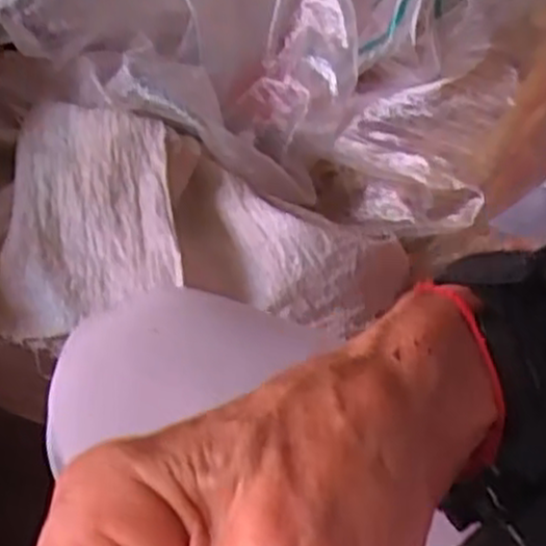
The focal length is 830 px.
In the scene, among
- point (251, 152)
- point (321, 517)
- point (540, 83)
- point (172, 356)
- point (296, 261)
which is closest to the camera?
point (321, 517)

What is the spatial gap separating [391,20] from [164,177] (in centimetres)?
21.6

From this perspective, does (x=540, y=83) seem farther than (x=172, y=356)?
Yes

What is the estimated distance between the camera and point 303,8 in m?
0.586

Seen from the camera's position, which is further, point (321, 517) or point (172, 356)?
point (172, 356)

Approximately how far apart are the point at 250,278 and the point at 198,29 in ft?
0.632

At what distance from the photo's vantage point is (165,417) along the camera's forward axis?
301 millimetres

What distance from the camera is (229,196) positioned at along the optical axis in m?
0.496

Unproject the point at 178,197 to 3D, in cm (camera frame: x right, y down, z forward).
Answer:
(-5.4, -4.4, 48.0)

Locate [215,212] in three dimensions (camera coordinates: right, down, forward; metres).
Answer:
(-0.034, -0.036, 0.494)

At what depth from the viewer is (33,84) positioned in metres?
0.592

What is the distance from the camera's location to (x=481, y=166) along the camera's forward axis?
1.830ft

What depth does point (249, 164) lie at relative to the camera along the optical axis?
52.7cm

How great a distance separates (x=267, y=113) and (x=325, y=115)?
0.041m

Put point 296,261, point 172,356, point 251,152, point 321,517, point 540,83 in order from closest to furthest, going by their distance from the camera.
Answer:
1. point 321,517
2. point 172,356
3. point 296,261
4. point 251,152
5. point 540,83

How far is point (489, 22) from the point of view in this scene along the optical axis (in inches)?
22.46

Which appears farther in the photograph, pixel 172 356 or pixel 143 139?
pixel 143 139

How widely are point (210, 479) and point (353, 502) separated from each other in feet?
0.093

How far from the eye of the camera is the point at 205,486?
165mm

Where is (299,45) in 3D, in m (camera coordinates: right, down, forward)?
(0.019, -0.162, 0.587)

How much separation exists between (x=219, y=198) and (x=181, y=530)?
1.138 feet

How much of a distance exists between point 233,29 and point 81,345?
0.331m

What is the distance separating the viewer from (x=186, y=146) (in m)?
0.517
